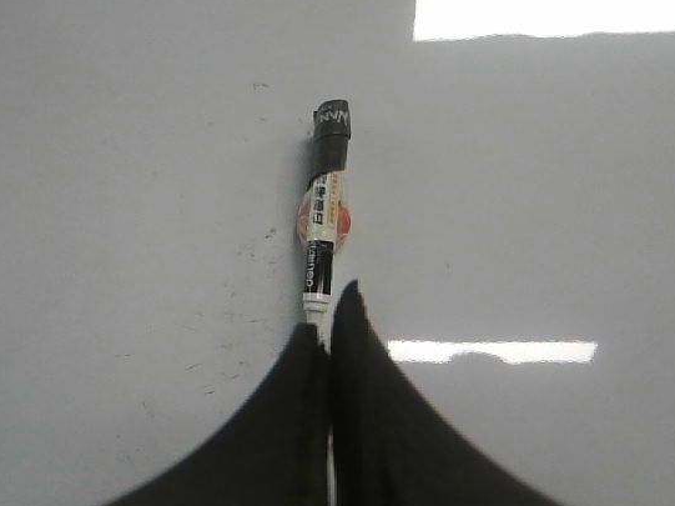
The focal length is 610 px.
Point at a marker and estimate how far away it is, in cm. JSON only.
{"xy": [327, 216], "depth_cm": 32.6}
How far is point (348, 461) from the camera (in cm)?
9.2
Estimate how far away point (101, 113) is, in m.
0.367
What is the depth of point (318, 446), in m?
0.083
